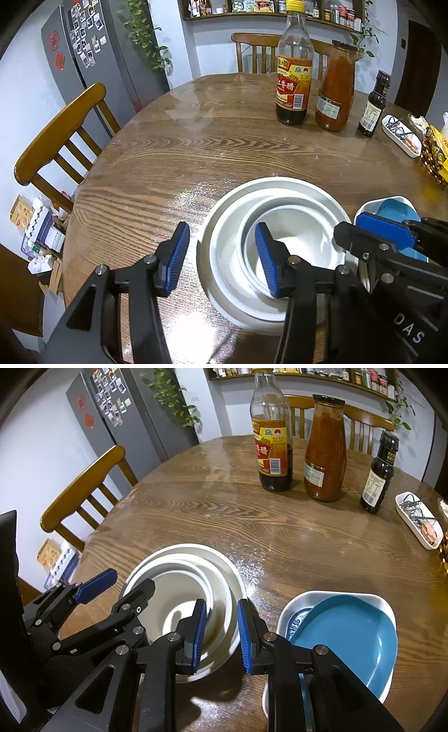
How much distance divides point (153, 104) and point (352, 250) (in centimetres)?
55.2

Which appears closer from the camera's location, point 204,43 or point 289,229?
point 289,229

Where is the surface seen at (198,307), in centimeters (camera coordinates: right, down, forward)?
(-2.8, 13.1, 14.5)

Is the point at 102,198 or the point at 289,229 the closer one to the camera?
the point at 289,229

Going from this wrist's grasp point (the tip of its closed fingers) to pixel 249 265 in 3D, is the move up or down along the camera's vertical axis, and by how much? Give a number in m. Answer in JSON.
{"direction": "down", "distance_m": 0.022}

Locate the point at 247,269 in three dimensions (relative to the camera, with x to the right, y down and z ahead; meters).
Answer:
(0.016, 0.059, 0.106)

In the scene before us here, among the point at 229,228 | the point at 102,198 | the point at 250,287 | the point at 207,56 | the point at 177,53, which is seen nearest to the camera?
the point at 250,287

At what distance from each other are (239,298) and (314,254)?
0.239 ft

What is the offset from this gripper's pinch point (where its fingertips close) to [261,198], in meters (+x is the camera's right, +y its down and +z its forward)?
(0.034, -0.021, 0.024)

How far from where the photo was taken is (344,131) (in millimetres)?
294

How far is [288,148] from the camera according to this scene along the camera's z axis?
0.272 meters

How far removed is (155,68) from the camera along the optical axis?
1014 mm

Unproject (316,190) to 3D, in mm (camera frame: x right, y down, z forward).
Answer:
(91, 8, 153)

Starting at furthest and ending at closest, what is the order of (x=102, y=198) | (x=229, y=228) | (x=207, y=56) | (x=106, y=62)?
(x=207, y=56) > (x=106, y=62) > (x=102, y=198) > (x=229, y=228)

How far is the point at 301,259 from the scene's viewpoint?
7.3cm

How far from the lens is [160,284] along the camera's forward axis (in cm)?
6.4

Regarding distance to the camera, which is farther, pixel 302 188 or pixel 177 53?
pixel 177 53

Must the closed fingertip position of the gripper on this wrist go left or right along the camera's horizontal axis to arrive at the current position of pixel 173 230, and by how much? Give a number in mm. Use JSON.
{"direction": "left", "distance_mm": 65}

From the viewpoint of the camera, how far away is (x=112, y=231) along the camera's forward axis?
0.208 meters

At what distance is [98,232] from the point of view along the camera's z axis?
0.680ft

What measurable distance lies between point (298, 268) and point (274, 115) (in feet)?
1.112

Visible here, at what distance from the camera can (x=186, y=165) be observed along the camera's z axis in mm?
272

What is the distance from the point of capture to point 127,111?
0.993m

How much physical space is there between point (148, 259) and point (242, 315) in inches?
3.19

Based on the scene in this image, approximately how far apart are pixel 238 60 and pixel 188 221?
1.193m

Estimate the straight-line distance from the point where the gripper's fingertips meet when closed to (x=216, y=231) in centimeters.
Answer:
0.9

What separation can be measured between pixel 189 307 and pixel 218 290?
71mm
